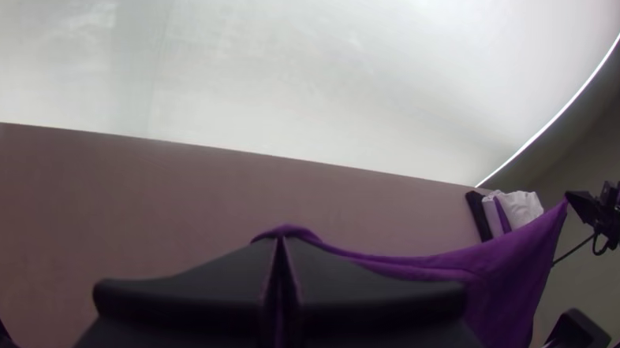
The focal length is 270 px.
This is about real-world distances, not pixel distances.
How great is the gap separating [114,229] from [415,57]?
0.475 metres

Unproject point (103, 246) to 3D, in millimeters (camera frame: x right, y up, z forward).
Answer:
(-163, -60, 166)

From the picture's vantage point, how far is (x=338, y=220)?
32.3cm

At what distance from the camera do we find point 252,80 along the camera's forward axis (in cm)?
36.6

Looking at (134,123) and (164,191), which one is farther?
(134,123)

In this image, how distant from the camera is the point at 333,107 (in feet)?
1.496

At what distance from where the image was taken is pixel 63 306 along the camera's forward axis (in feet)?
0.392

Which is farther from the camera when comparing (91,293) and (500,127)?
(500,127)

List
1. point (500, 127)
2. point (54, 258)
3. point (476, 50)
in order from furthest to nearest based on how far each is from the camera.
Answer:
point (500, 127) → point (476, 50) → point (54, 258)

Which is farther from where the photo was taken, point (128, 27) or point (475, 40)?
point (475, 40)

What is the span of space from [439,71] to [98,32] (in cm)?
54.7

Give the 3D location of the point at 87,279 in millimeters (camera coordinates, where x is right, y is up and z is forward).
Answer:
(-167, -83, 144)

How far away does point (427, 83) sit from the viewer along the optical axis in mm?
465

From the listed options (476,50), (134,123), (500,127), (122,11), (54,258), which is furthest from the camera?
(500,127)

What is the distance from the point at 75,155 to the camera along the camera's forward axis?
0.187 metres

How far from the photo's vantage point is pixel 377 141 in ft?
1.867

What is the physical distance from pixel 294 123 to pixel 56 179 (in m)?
0.368

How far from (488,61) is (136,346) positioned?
640 mm

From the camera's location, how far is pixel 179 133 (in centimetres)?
39.8

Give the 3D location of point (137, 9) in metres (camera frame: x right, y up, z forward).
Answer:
(-0.192, 0.192, 0.224)

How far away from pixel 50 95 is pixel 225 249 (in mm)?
347

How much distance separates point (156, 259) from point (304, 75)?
0.315m

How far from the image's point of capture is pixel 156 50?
277 millimetres
